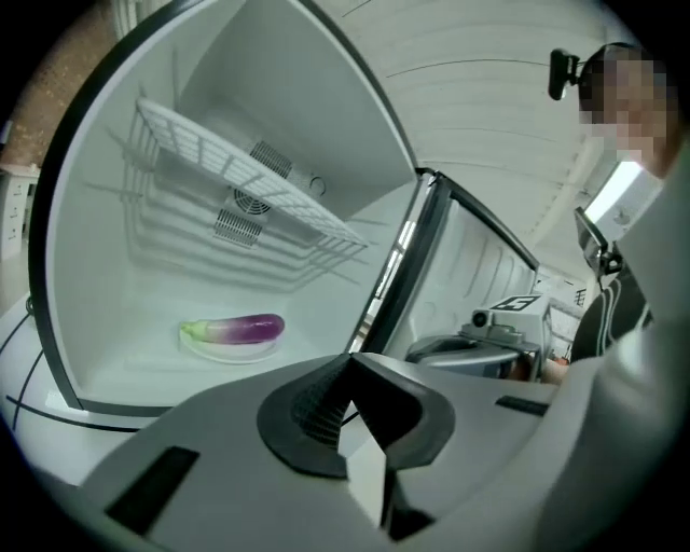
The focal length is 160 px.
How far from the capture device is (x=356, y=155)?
0.271 metres

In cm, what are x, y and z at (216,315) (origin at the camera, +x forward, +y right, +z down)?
(28.1, -27.5, 8.6)

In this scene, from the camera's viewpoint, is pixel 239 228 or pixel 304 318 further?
pixel 304 318

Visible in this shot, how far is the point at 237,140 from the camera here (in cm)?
21.1

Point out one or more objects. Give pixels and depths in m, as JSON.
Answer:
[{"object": "purple eggplant", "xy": [243, 328], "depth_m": 0.243}]

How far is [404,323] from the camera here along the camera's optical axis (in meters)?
0.273

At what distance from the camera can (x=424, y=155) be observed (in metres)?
1.876

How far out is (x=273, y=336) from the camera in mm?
280

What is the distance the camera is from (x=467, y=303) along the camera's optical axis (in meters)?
0.291

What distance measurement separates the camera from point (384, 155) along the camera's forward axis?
0.249 meters

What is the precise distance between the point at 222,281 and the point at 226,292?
0.085ft

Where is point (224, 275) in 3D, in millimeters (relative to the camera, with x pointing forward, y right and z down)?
(286, -249, 2)

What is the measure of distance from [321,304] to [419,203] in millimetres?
283

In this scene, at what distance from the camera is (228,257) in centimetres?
28.2

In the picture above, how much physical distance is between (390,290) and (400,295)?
0.062 ft

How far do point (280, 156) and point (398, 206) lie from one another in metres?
0.263

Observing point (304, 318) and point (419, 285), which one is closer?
point (419, 285)

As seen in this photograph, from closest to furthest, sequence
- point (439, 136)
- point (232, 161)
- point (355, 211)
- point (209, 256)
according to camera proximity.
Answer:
point (232, 161) → point (209, 256) → point (355, 211) → point (439, 136)
